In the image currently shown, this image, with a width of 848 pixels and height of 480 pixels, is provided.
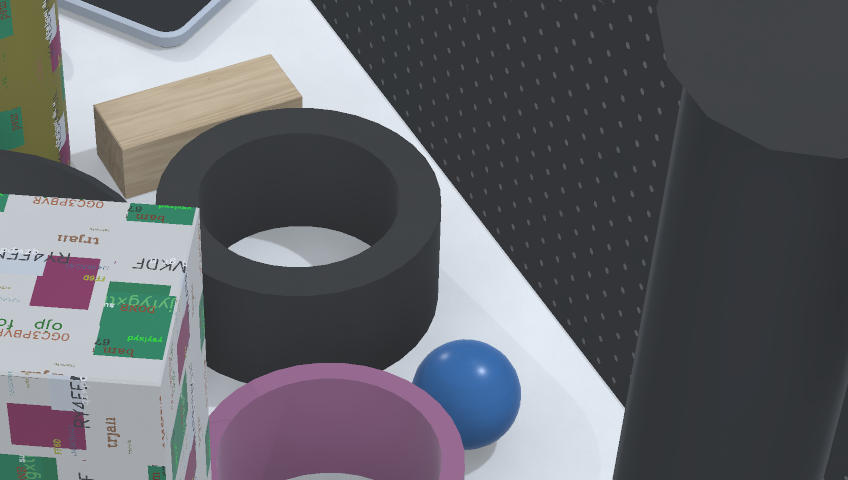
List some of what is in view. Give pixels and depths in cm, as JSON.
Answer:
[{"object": "ball", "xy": [472, 389], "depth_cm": 94.6}, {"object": "block", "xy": [181, 116], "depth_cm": 106.8}]

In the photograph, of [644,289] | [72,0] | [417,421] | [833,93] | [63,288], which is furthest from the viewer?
[644,289]

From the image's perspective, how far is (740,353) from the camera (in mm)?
599

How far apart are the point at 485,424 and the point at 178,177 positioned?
156mm

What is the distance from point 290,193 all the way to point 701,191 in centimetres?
48.3

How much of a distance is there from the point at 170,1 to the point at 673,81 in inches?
17.44

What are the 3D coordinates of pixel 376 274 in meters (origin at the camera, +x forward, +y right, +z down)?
(0.970, -0.017, 0.013)

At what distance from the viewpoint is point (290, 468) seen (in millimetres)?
956

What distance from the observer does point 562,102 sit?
166.5 cm

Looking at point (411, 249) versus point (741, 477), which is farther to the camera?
point (411, 249)

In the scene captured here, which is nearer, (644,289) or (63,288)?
(63,288)

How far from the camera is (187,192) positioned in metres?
1.001

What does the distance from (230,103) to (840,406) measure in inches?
19.06

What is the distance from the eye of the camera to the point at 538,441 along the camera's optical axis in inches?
38.43

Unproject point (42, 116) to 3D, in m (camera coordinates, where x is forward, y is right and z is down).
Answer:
(1.035, -0.148, -0.048)

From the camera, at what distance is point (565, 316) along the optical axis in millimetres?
1760

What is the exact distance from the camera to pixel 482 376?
3.108 feet

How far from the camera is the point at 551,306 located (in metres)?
1.776
